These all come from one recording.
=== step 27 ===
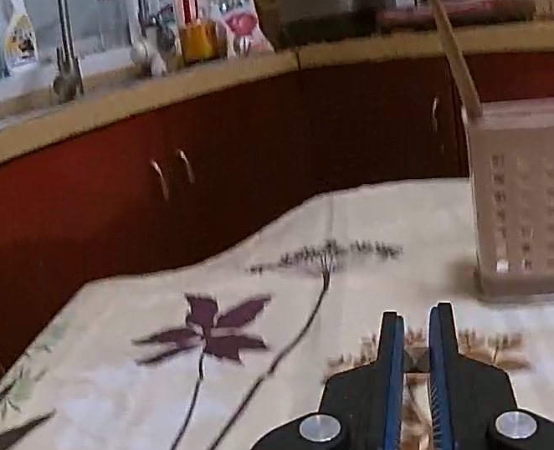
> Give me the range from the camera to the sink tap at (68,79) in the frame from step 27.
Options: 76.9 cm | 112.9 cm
112.9 cm
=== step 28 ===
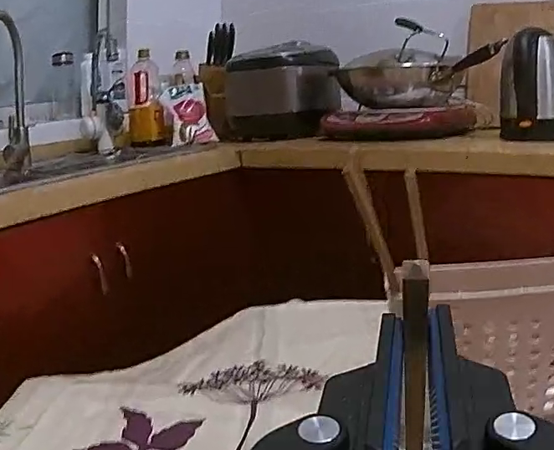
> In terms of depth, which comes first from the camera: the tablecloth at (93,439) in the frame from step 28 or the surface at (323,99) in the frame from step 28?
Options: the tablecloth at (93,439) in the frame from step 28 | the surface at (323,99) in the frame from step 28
the tablecloth at (93,439) in the frame from step 28
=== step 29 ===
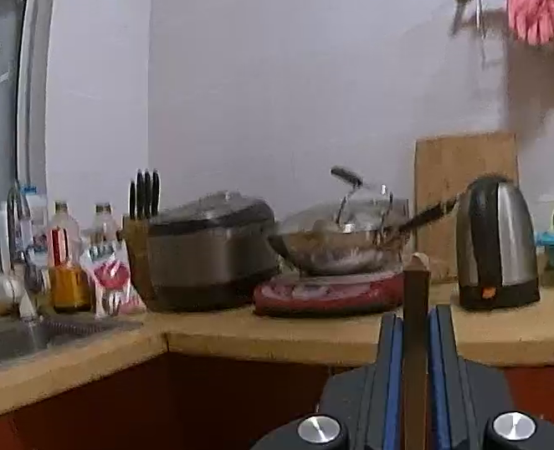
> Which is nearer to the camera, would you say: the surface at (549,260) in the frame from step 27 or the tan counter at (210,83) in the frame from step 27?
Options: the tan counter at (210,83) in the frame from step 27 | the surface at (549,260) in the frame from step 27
the surface at (549,260) in the frame from step 27
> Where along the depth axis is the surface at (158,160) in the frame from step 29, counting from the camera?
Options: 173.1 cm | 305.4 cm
173.1 cm
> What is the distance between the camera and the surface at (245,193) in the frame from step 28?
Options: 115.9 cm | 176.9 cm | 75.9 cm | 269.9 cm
115.9 cm
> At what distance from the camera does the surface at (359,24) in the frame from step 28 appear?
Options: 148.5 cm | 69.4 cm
148.5 cm
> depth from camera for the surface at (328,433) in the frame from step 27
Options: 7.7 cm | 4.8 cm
7.7 cm
